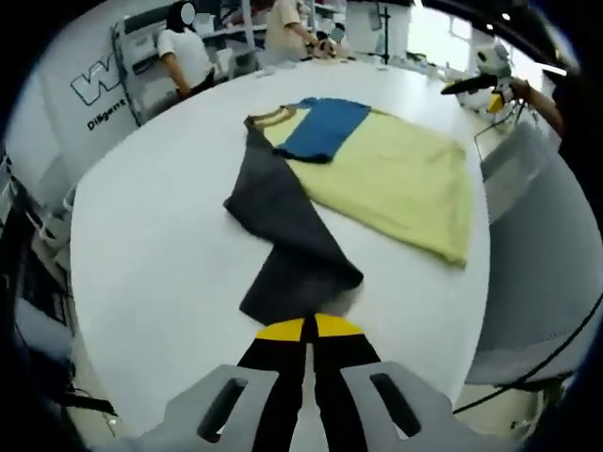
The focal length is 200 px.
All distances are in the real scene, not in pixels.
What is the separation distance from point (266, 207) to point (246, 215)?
0.023 metres

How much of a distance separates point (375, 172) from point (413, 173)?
6.1 cm

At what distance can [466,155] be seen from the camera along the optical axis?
0.310m

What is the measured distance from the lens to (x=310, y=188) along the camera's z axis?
0.240 metres

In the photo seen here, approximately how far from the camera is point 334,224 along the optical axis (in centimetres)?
21.2

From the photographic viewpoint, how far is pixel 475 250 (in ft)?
0.592

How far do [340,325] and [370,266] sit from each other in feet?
0.331

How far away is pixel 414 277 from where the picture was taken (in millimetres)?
170

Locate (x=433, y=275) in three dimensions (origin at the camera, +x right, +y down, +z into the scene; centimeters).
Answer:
(12.9, 5.0, 16.8)

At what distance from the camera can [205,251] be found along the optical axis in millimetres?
197

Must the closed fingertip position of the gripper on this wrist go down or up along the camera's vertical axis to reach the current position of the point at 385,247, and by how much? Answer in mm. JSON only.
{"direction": "up", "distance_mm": 29}

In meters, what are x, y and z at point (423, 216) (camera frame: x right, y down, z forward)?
(0.139, -0.012, 0.209)

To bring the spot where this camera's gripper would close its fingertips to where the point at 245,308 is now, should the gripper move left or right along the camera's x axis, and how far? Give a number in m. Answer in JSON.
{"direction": "left", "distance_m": 0.049}

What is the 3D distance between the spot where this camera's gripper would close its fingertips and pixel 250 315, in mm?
56

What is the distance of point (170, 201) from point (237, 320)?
21.2 centimetres

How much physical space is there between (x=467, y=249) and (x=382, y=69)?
4.879ft

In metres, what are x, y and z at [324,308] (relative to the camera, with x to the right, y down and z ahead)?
(0.015, 0.069, 0.158)

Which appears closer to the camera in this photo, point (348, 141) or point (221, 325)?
point (221, 325)

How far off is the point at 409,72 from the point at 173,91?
2.222 meters

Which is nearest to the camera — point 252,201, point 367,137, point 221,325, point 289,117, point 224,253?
point 221,325

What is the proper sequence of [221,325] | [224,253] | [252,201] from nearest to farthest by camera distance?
[221,325] < [224,253] < [252,201]

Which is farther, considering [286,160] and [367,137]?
[367,137]

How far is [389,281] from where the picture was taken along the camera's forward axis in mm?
170

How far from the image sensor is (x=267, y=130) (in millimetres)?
354

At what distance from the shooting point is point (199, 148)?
1.127 feet

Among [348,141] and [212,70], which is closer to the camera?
[348,141]

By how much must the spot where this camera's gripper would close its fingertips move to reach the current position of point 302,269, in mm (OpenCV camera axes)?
(0, -12, 48)
